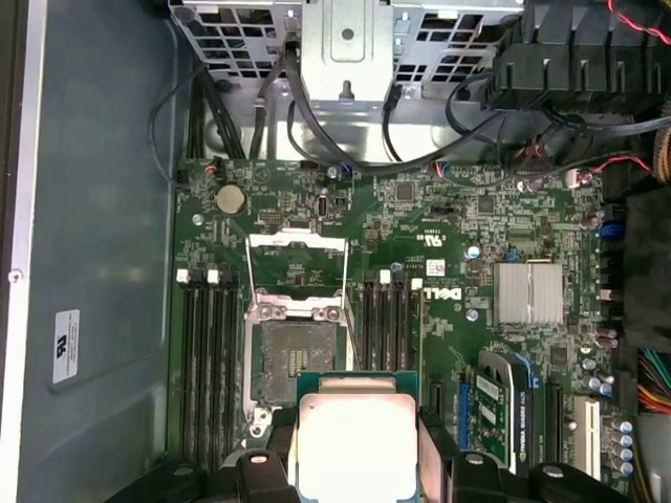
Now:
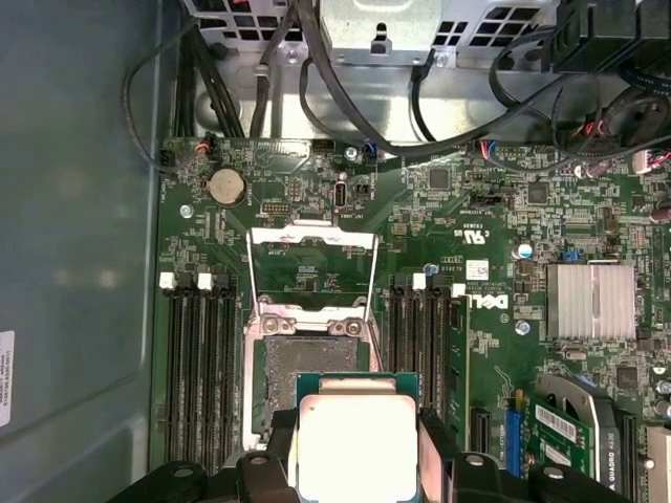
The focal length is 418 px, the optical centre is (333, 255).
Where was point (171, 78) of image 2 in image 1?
[184, 108]
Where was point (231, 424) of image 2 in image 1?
[233, 393]
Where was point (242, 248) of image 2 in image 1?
[243, 250]
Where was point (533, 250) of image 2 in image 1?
[481, 252]
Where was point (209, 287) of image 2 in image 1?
[216, 281]
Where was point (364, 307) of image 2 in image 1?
[341, 297]
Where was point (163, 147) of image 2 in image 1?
[178, 167]
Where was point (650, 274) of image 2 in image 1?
[579, 271]
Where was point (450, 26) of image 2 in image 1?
[412, 68]
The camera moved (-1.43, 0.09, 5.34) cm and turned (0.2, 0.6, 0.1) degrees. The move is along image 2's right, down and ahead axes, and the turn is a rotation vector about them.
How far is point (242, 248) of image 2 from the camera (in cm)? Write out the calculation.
Match in image 1: (243, 250)
Lens distortion: small
Without the rotation = (243, 250) rotated by (-0.2, -0.6, -0.1) degrees = (238, 252)
Parallax in x = 238 - 242 = -4 px, too small to triangulate
Estimated depth ~ 23.9 cm
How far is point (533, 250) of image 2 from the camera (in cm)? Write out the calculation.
Match in image 1: (481, 252)
Lens distortion: small
Without the rotation = (481, 252) rotated by (-0.2, -0.6, -0.1) degrees = (476, 253)
Parallax in x = 476 - 533 = -57 px
Pixels from centre = 476 - 333 = 143 px
Depth = (focal length * move right - pixels from centre * move ahead) / parallax = (418 * (-1.43) - 143 * 5.34) / (-57) = (-597.74 - 763.62) / (-57) = -1361.36 / (-57) = 23.9 cm
